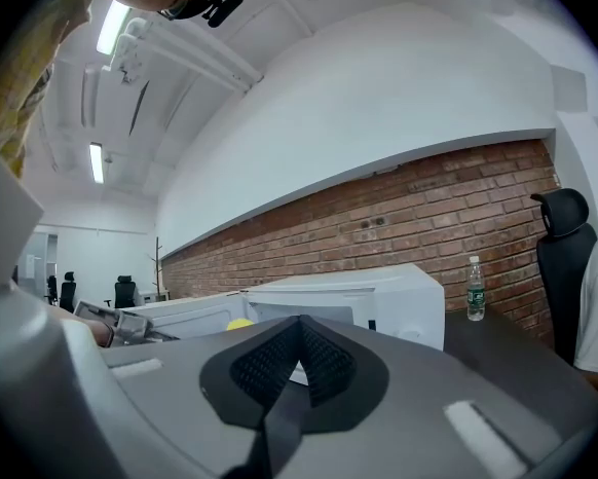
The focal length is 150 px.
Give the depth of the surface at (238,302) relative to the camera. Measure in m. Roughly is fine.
0.38m
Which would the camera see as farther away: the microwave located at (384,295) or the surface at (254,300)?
The surface at (254,300)
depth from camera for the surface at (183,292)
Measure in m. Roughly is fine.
2.00m
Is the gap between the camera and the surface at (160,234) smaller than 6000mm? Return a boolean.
True
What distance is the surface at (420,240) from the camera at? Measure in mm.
556mm
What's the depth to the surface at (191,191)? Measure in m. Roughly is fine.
1.60m
